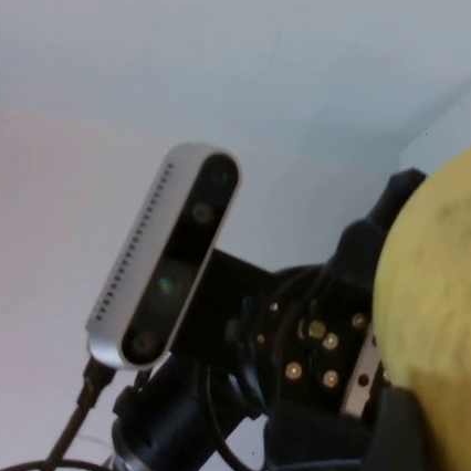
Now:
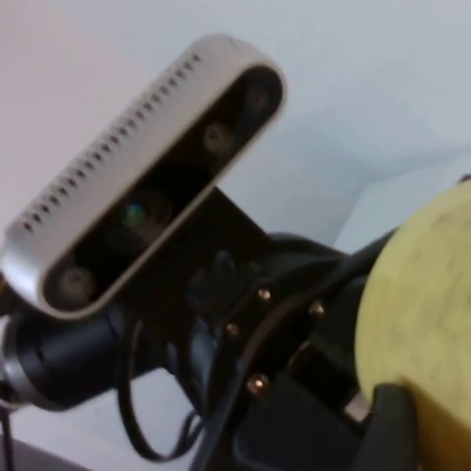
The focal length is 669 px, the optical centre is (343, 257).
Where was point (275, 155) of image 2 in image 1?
[307, 161]
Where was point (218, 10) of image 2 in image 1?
[194, 57]
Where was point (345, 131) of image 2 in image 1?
[357, 111]
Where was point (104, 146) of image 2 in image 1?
moved
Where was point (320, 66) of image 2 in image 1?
[306, 65]
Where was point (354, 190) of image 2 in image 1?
[393, 161]
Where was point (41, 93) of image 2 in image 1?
[82, 199]
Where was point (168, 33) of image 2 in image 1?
[163, 97]
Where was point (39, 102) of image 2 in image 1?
[83, 207]
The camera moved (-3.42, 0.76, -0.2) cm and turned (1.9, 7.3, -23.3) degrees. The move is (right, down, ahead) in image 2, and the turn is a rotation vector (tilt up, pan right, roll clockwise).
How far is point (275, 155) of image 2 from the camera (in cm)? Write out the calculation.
Same point in image 1: (307, 161)
Lens distortion: small
With the camera's turn undone = (307, 161) rotated by (-1.9, -7.3, 23.3) degrees = (260, 158)
Parallax in x = 260 − 275 = -15 px
Pixels from centre = 260 − 343 = -83 px
Depth = (focal length × move right − pixels from centre × move ahead) / parallax = (669 × (-3.42) − (-83) × (-0.2)) / (-15) = (-2287.98 − 16.6) / (-15) = -2304.58 / (-15) = 153.6 cm
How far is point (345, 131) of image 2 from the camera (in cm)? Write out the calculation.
Same point in image 1: (357, 111)
Lens distortion: small
With the camera's turn undone = (357, 111) rotated by (-1.9, -7.3, 23.3) degrees = (326, 134)
Parallax in x = 326 − 345 = -19 px
Pixels from centre = 326 − 343 = -17 px
Depth = (focal length × move right − pixels from centre × move ahead) / parallax = (669 × (-3.42) − (-17) × (-0.2)) / (-19) = (-2287.98 − 3.4) / (-19) = -2291.38 / (-19) = 120.6 cm
